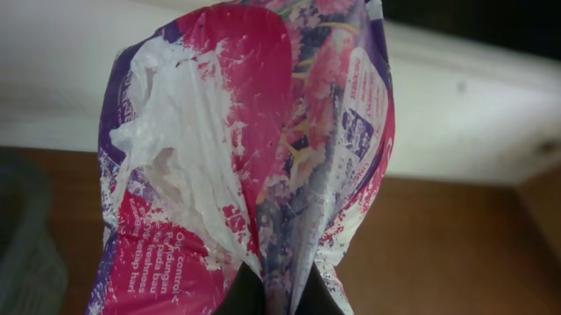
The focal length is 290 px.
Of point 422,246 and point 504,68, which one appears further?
point 422,246

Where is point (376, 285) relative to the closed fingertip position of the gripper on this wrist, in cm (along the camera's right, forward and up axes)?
(21.2, 53.8, -25.2)

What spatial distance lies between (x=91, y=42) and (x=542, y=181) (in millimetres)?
1240

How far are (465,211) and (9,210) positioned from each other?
3.310ft

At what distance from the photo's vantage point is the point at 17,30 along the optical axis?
0.384 m

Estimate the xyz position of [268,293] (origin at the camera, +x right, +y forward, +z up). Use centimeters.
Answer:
(-0.4, 7.7, -3.7)

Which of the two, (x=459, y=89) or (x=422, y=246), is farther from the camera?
(x=422, y=246)

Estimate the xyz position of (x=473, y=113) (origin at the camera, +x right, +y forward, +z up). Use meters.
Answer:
(0.429, 0.631, 0.101)

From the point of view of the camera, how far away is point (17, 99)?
0.479 meters

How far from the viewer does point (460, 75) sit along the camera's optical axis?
534mm

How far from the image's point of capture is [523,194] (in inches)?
37.79

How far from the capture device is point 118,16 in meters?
0.381

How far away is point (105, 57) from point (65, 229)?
32.4 centimetres

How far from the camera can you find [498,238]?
2.727 ft

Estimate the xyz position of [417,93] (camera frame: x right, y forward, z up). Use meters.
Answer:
(0.268, 0.560, 0.129)

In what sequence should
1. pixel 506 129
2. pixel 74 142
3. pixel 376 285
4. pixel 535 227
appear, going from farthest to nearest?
1. pixel 535 227
2. pixel 506 129
3. pixel 376 285
4. pixel 74 142

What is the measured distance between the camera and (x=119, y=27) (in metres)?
0.393

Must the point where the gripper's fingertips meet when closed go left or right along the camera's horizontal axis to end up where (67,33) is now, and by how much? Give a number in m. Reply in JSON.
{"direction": "left", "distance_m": 0.299}

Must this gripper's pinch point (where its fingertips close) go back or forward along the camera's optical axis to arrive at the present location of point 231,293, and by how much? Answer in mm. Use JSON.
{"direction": "back", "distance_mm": 30}

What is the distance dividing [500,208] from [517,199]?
4.84 inches

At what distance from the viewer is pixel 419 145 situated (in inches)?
28.27

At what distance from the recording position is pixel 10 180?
0.292 meters

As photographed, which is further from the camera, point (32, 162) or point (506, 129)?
point (506, 129)

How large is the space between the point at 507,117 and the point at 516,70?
15.6 cm

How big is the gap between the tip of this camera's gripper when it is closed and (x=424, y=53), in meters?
0.513

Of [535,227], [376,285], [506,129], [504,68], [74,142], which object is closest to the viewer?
[504,68]

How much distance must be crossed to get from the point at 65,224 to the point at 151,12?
16.33 inches
